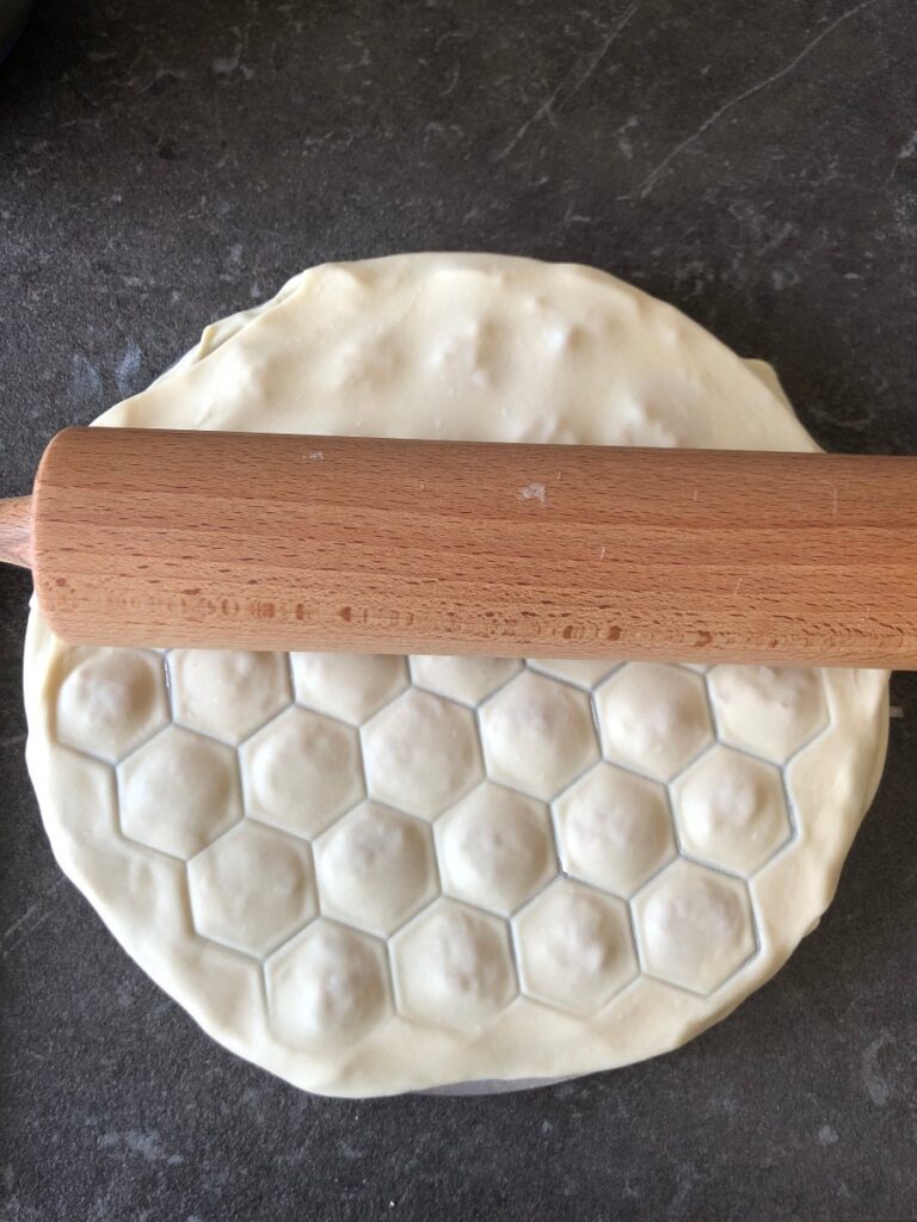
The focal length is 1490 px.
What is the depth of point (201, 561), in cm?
38.6
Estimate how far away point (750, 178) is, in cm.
54.5
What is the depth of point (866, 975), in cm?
49.1
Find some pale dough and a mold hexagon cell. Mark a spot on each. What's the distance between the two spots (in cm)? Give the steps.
Pale dough: pixel (453, 769), depth ≈ 43.0 cm
Mold hexagon cell: pixel (614, 828), depth ≈ 42.9 cm
Gap in the image plane ≈ 5.0 cm
Depth gap = 43.0 - 42.9 = 0.1 cm
Total distance = sqrt(gap in the image plane^2 + depth gap^2) = sqrt(5.0^2 + 0.1^2) = 5.0 cm
